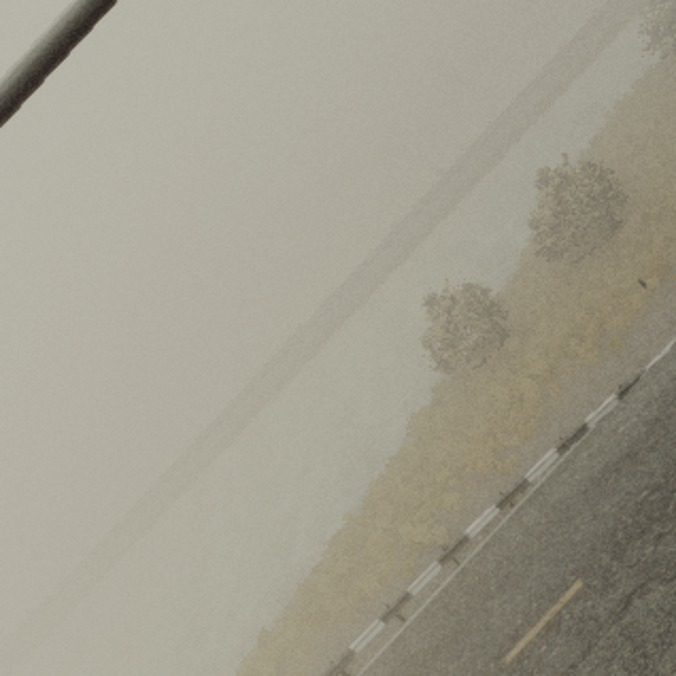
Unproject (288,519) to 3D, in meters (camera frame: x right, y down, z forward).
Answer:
(-2.10, 7.92, 28.62)

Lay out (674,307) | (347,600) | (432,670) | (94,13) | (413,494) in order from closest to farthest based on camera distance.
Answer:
1. (94,13)
2. (432,670)
3. (674,307)
4. (347,600)
5. (413,494)

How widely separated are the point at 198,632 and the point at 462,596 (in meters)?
16.1

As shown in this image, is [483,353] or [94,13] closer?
[94,13]

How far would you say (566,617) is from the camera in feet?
40.6

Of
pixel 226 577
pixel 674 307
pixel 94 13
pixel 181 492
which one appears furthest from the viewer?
pixel 181 492

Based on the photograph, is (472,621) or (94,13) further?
(472,621)

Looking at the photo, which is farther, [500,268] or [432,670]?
[500,268]

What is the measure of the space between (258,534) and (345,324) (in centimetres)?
1739

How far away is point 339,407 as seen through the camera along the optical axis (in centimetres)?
3401

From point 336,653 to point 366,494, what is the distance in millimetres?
7134

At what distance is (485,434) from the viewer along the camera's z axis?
65.6ft

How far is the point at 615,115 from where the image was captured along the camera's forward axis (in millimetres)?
32013
